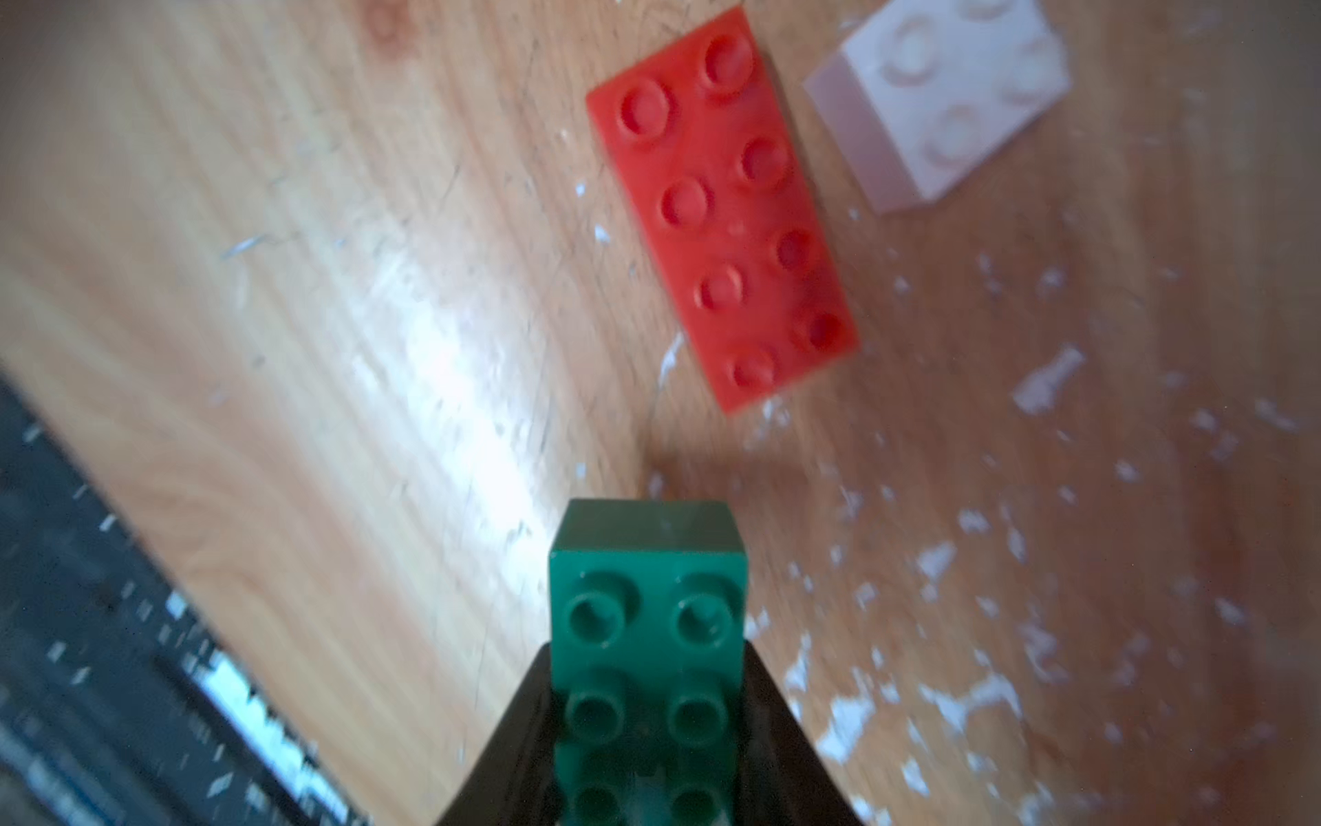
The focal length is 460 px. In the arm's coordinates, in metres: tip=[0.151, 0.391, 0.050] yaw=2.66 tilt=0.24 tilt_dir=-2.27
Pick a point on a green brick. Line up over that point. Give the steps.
Green brick: at (647, 608)
Spot straight below the gripper: (650, 666)
Offset right in the image ≈ -0.001 m
Offset up in the image ≈ 0.024 m
Image right, in the arm's axes = (cos(yaw), sin(yaw)) = (cos(2.66), sin(2.66)) = (-0.886, 0.463)
Image up, in the arm's axes = (-sin(yaw), cos(yaw)) = (-0.463, -0.886)
Move = offset right × image right + offset up × image up = -0.001 × (-0.886, 0.463) + 0.024 × (-0.463, -0.886) = (-0.010, -0.022) m
Target = tip + move = (0.151, 0.391) + (-0.010, -0.022) = (0.141, 0.369) m
Distance to move = √((-0.010)² + (-0.022)²) = 0.024 m
Already lined up (within 0.02 m)? 0.024 ≥ 0.02, so no
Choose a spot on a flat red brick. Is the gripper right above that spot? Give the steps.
Flat red brick: at (721, 214)
Spot straight below the gripper: (650, 666)
Offset right in the image ≈ 0.013 m
Offset up in the image ≈ 0.083 m
Image right, in the arm's axes = (cos(yaw), sin(yaw)) = (cos(2.66), sin(2.66)) = (-0.886, 0.463)
Image up, in the arm's axes = (-sin(yaw), cos(yaw)) = (-0.463, -0.886)
Move = offset right × image right + offset up × image up = 0.013 × (-0.886, 0.463) + 0.083 × (-0.463, -0.886) = (-0.050, -0.068) m
Target = tip + move = (0.151, 0.391) + (-0.050, -0.068) = (0.101, 0.323) m
Distance to move = √((-0.050)² + (-0.068)²) = 0.084 m
Lined up (within 0.02 m)? 0.084 ≥ 0.02, so no
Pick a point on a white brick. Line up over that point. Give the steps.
White brick: at (943, 100)
Spot straight below the gripper: (650, 666)
Offset right in the image ≈ 0.053 m
Offset up in the image ≈ 0.102 m
Image right, in the arm's axes = (cos(yaw), sin(yaw)) = (cos(2.66), sin(2.66)) = (-0.886, 0.463)
Image up, in the arm's axes = (-sin(yaw), cos(yaw)) = (-0.463, -0.886)
Move = offset right × image right + offset up × image up = 0.053 × (-0.886, 0.463) + 0.102 × (-0.463, -0.886) = (-0.094, -0.066) m
Target = tip + move = (0.151, 0.391) + (-0.094, -0.066) = (0.057, 0.325) m
Distance to move = √((-0.094)² + (-0.066)²) = 0.115 m
Already lined up (within 0.02 m)? 0.115 ≥ 0.02, so no
